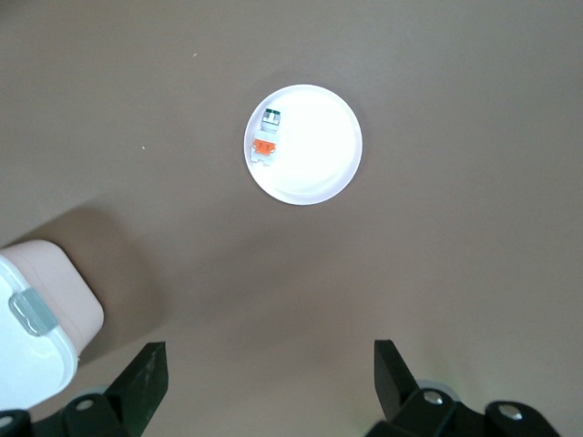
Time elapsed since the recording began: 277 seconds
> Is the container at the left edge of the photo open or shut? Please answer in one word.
Shut
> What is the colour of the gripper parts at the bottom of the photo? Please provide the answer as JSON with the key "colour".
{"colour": "black"}
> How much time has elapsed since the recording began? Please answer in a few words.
277 seconds
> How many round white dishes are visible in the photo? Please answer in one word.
One
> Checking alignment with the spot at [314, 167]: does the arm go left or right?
right
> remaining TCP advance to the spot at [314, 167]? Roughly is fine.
approximately 42 centimeters
